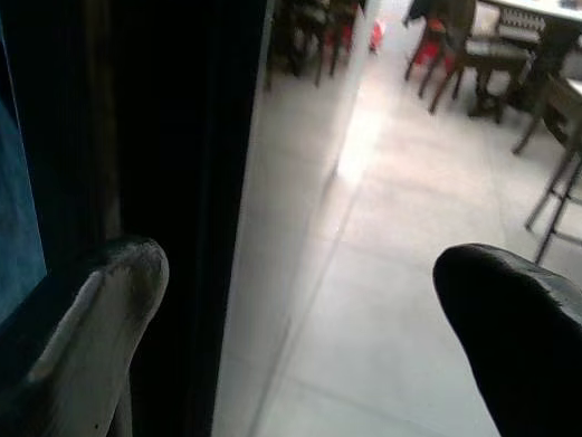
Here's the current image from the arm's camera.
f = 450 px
Question: The surface at (295, 426) or the surface at (211, 157), which one's closer?
Answer: The surface at (211, 157).

Question: how far apart the surface at (232, 262) and the surface at (211, 157)
Measure in millimetres.
Answer: ~47 millimetres.

Question: What depth does the camera see the surface at (143, 264) at? Measure in millimetres.
Answer: ~91 millimetres.

Question: Tell me the distance from the camera to the surface at (82, 181). Measure in millimetres.
Answer: ~127 millimetres.

Question: In this picture, how far from the camera is the surface at (232, 262)? Measure in millimetres.
Answer: ~174 millimetres.

Question: What's the z-distance of the surface at (141, 293) from the camera? Measure in millimetres.
Answer: ~90 millimetres.

